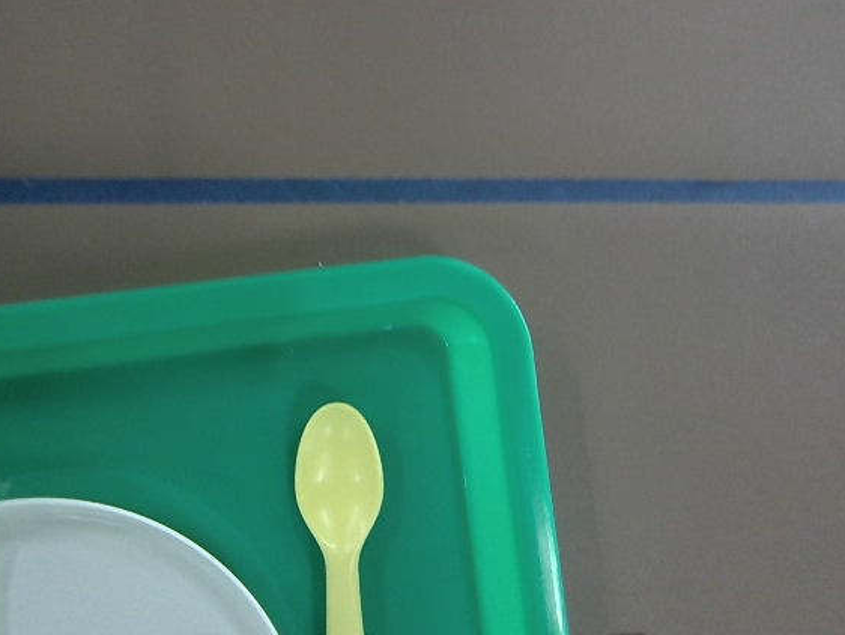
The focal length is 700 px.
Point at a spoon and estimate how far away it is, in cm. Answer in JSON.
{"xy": [337, 461], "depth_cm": 26.5}
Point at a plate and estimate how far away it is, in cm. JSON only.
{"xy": [66, 566], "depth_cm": 24.8}
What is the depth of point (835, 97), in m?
0.302
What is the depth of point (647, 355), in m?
0.287
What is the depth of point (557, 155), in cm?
28.5
